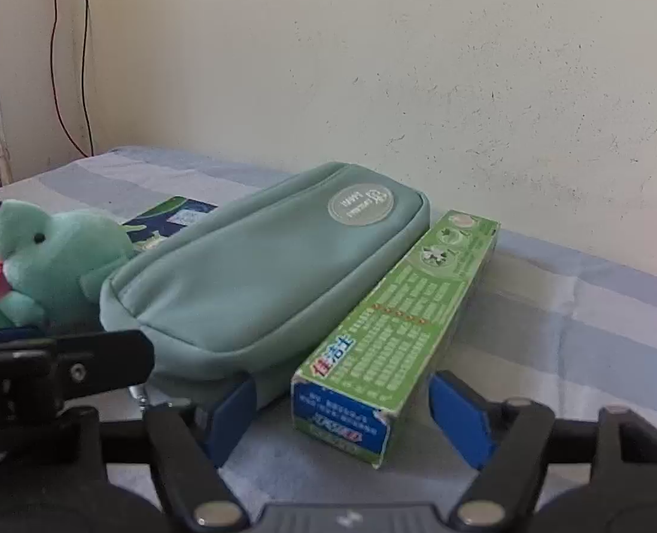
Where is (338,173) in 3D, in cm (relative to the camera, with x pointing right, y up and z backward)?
(0.6, 6.3, -30.0)

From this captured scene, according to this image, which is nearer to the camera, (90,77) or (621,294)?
(621,294)

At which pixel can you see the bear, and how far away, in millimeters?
(39, 256), 175 millimeters

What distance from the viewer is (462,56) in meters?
0.328

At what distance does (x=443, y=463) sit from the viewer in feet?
0.512

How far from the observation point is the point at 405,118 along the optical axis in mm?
380

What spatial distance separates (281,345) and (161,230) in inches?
5.53

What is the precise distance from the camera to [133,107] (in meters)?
0.569

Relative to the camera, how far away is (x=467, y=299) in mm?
228

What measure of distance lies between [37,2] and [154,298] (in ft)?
2.173

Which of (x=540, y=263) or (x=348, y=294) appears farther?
(x=540, y=263)

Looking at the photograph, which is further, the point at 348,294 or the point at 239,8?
the point at 239,8

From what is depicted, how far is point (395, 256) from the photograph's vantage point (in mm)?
239

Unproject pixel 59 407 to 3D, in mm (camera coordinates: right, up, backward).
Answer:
(-64, -33, -87)

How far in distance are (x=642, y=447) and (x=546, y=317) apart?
18.9cm

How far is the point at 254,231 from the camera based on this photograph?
22.1cm

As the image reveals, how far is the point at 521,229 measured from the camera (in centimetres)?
36.5

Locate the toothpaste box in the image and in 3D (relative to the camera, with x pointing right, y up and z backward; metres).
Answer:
[398,327], at (0.029, -0.025, -0.181)

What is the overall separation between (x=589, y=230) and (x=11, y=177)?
2.580 feet

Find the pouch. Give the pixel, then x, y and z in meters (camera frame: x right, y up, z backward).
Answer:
(267, 273), at (-0.027, -0.003, -0.196)
